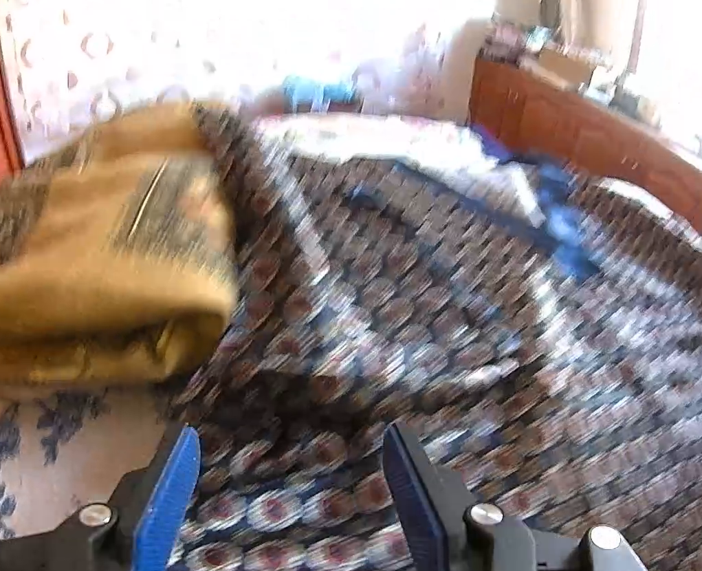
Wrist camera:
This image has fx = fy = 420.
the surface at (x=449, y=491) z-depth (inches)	3
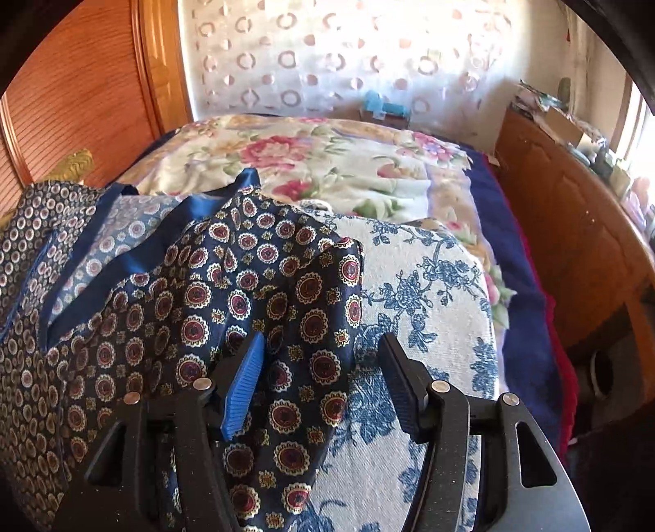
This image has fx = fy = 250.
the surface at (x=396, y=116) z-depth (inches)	51
